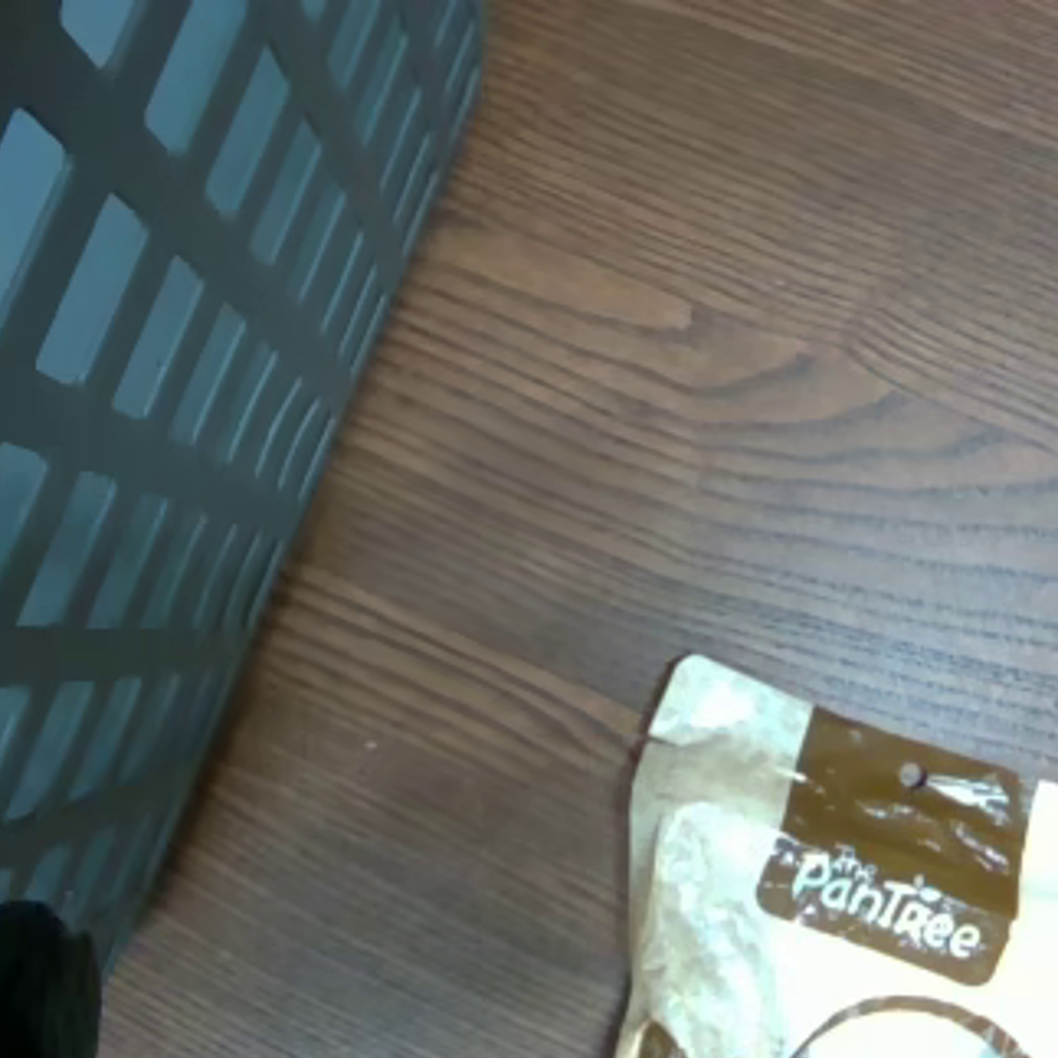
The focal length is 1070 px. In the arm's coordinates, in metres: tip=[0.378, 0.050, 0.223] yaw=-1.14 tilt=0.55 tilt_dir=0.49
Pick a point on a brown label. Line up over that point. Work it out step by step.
Brown label: at (895, 863)
Where the gripper would land: (613, 777)
Gap right in the picture ≈ 0.080 m
Gap up in the picture ≈ -0.022 m
Picture right, in the arm's axes = (cos(yaw), sin(yaw)) = (cos(-1.14), sin(-1.14)) = (0.418, -0.909)
Picture up, in the arm's axes = (-sin(yaw), cos(yaw)) = (0.909, 0.418)
Move = gap right × picture right + gap up × picture up = 0.080 × (0.418, -0.909) + (-0.022) × (0.909, 0.418) = (0.013, -0.082) m
Goal = tip + move = (0.378, 0.050) + (0.013, -0.082) = (0.391, -0.032) m
Distance to move = √(0.013² + (-0.082)²) = 0.083 m
Lined up before moving (within 0.02 m)? 0.083 ≥ 0.02, so no
